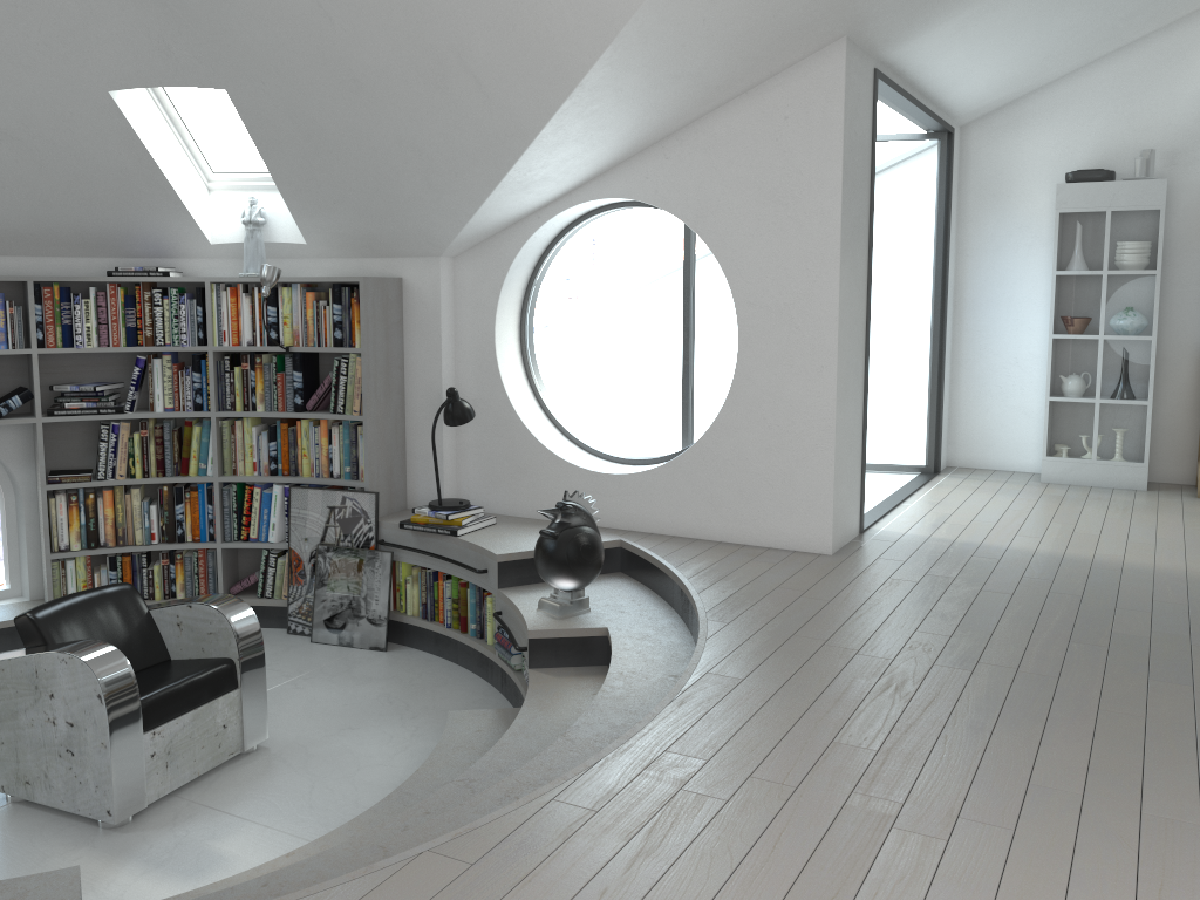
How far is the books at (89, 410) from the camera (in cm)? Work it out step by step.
Edge pixels: (46, 410), (122, 407)
True span ≈ 43.6 cm
Span in pixels = √((122 − 46)² + (410 − 407)²) = 76 px
Focal length ≈ 1040 px
Depth = focal length × true span / span in pixels = 1040 × 43.6 / 76 = 596.6 cm
